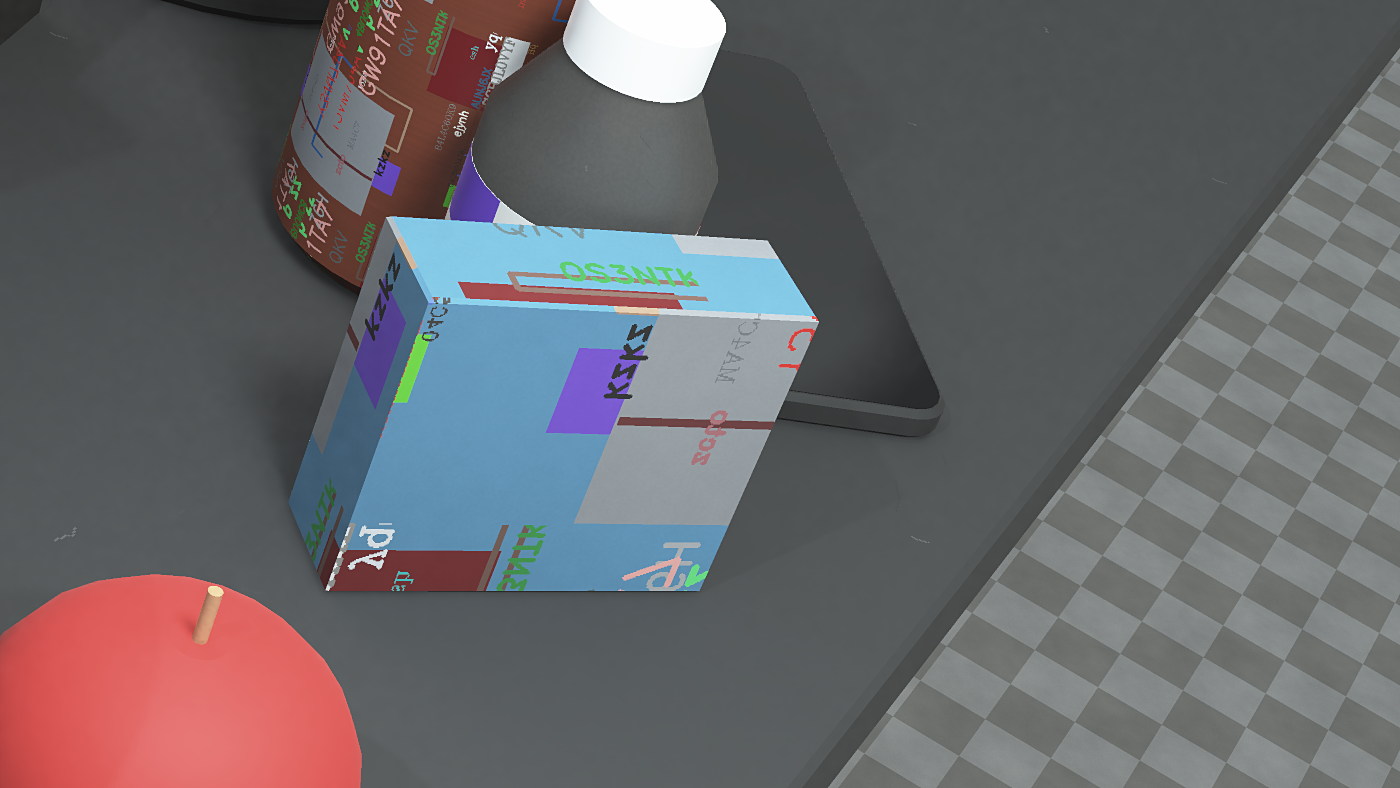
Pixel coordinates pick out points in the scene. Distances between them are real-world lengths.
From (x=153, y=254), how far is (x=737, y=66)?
0.663 feet

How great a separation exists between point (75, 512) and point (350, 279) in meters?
0.106

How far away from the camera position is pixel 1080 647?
2209mm

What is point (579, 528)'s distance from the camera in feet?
2.061

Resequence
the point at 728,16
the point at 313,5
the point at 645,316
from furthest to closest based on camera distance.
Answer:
the point at 728,16 > the point at 313,5 > the point at 645,316

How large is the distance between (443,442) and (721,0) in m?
0.307

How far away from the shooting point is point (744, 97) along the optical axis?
2.683 feet

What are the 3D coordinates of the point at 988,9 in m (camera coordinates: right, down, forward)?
(0.086, -0.114, 0.932)

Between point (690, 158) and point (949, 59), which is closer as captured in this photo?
point (690, 158)

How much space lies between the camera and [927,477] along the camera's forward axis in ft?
2.359

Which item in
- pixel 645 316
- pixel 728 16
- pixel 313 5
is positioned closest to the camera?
pixel 645 316

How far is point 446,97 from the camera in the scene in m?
0.663

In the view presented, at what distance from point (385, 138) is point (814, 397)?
0.117 meters

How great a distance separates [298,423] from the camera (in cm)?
65.4

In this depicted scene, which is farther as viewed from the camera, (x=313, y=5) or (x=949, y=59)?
(x=949, y=59)

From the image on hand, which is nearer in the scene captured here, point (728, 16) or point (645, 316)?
point (645, 316)

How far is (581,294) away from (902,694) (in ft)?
5.009

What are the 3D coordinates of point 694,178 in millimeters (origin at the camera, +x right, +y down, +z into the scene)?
(-1, -43, 631)

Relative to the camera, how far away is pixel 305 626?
604 mm

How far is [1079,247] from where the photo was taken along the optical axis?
832 millimetres

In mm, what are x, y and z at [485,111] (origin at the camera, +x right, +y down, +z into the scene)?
(-43, -57, 635)

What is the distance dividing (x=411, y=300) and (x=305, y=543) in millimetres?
67

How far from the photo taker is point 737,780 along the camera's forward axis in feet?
2.004
